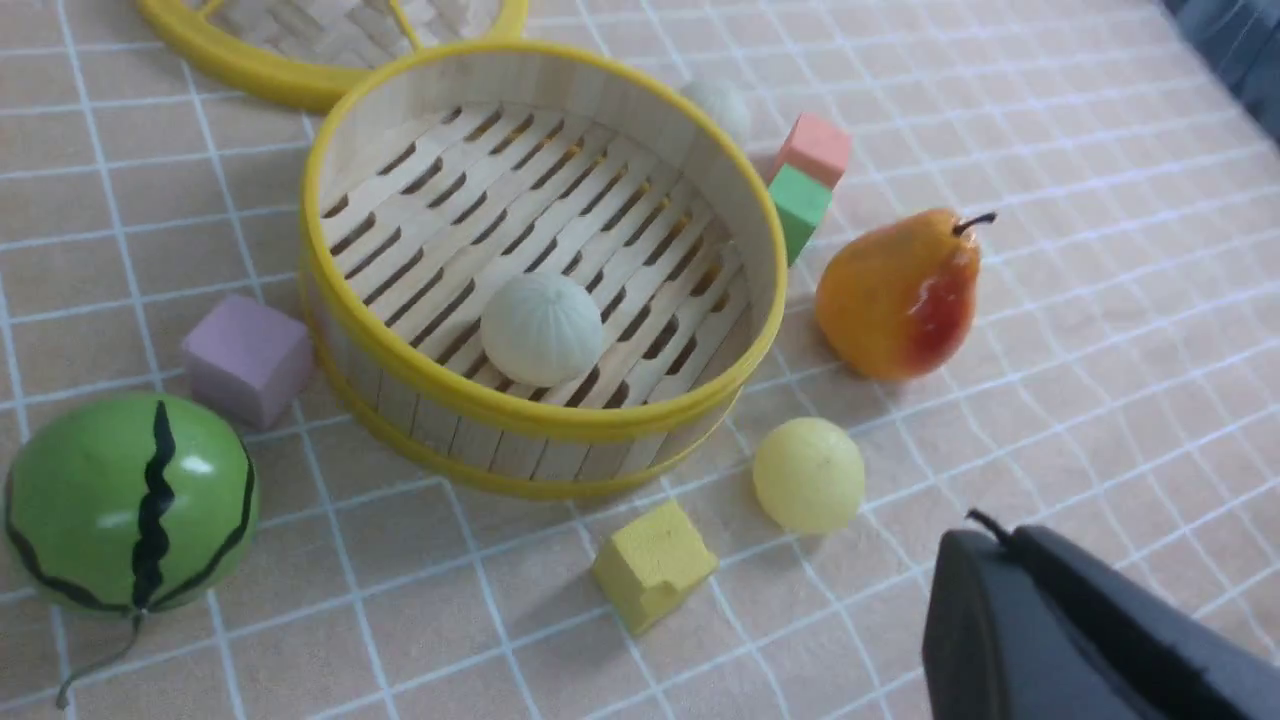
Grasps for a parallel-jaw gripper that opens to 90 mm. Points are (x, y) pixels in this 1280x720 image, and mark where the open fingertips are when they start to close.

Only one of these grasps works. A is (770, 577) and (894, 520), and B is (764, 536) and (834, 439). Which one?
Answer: B

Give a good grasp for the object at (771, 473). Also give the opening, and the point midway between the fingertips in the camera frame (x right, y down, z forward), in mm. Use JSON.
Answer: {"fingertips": [[742, 534], [874, 477]], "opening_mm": 87, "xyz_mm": [81, 65, 437]}

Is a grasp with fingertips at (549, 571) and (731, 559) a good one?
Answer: Yes

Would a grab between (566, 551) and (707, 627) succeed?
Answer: Yes

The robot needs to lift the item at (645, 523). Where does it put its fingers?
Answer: [[614, 528], [682, 625]]

